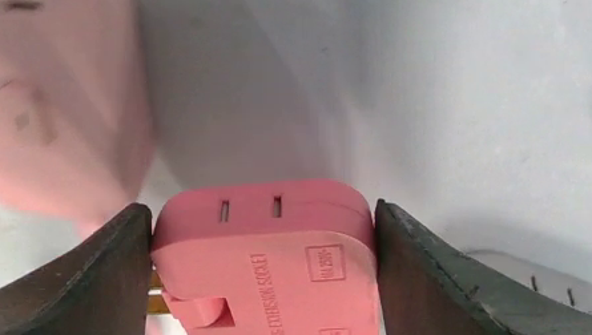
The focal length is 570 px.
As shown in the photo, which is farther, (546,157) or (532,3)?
(546,157)

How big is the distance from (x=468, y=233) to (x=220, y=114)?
8.5 cm

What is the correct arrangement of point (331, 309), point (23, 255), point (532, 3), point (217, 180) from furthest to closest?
point (23, 255), point (217, 180), point (331, 309), point (532, 3)

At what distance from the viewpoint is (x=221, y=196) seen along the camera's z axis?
141mm

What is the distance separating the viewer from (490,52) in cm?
14.0

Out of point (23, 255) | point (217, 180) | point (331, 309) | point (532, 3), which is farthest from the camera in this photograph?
point (23, 255)

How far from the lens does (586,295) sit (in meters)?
0.185

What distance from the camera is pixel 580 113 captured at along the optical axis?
148 mm

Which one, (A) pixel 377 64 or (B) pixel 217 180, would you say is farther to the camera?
(B) pixel 217 180

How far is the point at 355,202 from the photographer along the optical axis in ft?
0.453

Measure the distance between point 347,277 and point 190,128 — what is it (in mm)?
64

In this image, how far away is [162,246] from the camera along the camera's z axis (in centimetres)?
13.6

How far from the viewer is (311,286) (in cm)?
14.6

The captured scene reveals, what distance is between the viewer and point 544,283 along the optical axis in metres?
0.182

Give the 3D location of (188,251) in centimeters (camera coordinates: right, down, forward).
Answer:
(-2.6, 2.0, 13.7)

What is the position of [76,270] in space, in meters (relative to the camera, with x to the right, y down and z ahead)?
(-0.037, 0.017, 0.096)

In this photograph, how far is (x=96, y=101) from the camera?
0.131 metres

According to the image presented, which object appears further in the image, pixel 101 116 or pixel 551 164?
pixel 551 164

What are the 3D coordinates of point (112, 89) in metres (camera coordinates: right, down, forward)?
(-0.044, -0.018, 0.133)

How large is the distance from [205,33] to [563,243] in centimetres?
12.4

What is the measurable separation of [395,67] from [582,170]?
60 mm

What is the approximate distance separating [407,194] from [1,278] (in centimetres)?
17.6

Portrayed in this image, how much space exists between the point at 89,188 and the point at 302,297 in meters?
0.064
